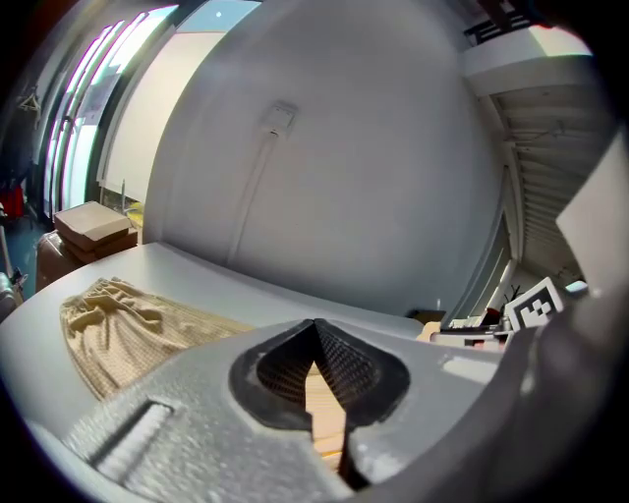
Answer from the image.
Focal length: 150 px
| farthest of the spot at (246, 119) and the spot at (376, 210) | The spot at (376, 210). |
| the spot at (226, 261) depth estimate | 47.8 centimetres. |
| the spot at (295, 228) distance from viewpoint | 50.0 centimetres. |
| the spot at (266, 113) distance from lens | 36.0 centimetres. |
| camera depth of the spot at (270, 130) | 38.0 centimetres. |
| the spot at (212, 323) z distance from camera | 23.4 centimetres. |
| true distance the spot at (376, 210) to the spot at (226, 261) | 59.2 centimetres. |
